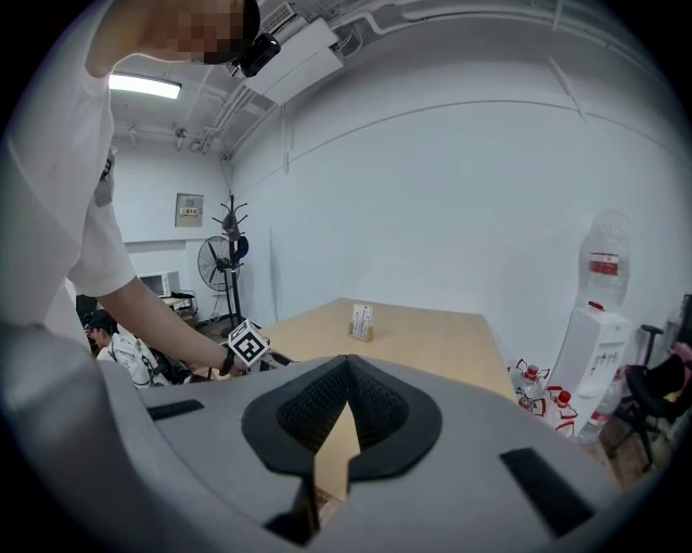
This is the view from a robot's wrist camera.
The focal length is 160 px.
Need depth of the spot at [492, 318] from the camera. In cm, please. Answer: 77.5 centimetres from the camera.
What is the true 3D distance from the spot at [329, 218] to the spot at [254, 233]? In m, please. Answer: About 1.324 metres.
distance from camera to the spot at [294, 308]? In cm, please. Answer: Maybe 172.9 centimetres.
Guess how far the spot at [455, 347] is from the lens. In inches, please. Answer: 21.4 inches.
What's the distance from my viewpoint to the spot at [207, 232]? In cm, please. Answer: Depth: 228.9 centimetres.
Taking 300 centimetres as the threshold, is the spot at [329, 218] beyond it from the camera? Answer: No
